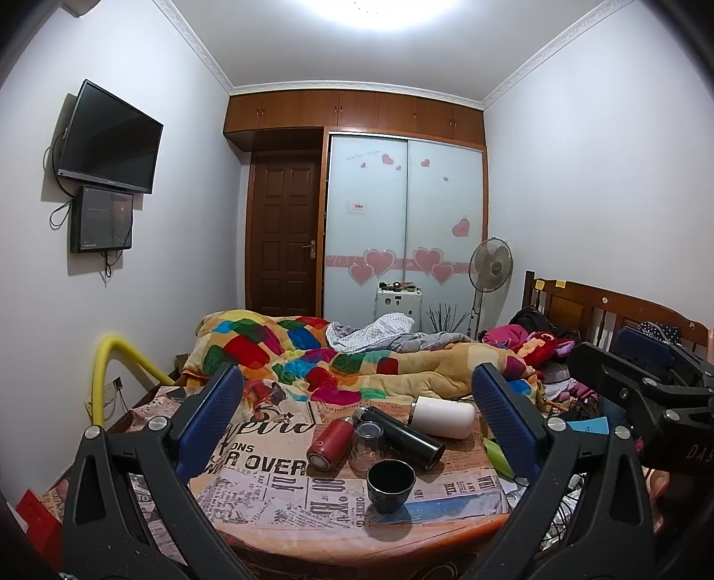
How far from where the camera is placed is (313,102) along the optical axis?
2.126m

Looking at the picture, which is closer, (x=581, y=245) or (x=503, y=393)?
(x=503, y=393)

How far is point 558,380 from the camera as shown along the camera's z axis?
0.992 m

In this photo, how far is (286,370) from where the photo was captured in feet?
3.326

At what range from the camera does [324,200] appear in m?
2.293

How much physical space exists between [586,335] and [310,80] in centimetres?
294.8

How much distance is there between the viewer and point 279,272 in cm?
299.5

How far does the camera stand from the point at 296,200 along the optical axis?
9.476 ft

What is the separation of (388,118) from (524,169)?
1289 mm

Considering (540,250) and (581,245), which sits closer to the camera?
(581,245)

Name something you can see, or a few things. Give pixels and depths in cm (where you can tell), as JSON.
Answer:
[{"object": "sliding wardrobe", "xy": [404, 223], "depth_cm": 237.7}, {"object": "wall-mounted television", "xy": [110, 138]}, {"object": "brown panel door", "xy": [286, 237], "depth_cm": 294.1}, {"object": "yellow padded rail", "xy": [99, 372]}, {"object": "patchwork quilt", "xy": [286, 353], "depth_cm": 113.4}, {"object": "newspaper-print cloth", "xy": [268, 469], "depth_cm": 42.3}]

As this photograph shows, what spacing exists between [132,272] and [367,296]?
6.204 ft

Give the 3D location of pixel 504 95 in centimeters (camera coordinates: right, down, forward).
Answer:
(130.8, -172.2, 174.5)

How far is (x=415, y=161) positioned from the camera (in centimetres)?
228.5

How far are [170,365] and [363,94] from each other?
9.181 ft

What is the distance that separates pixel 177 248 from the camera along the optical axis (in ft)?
5.481

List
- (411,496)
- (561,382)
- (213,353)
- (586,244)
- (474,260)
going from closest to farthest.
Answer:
1. (411,496)
2. (213,353)
3. (561,382)
4. (586,244)
5. (474,260)

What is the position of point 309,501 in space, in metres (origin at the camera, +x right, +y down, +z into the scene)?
(-0.081, 0.362, 0.355)
